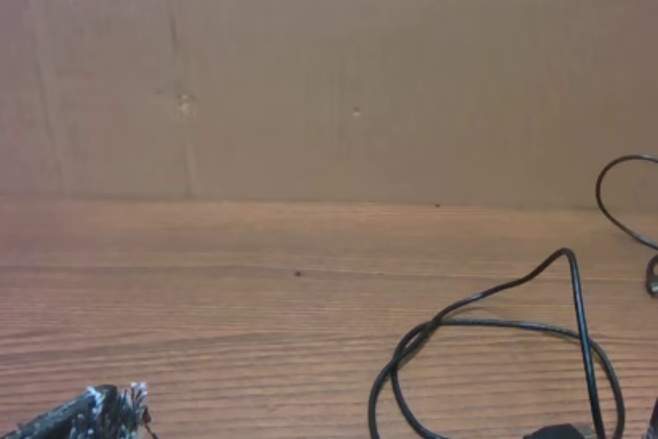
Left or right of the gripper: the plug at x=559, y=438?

right

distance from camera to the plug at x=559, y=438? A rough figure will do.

12 inches

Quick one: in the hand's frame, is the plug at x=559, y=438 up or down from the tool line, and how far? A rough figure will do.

down by 7 inches

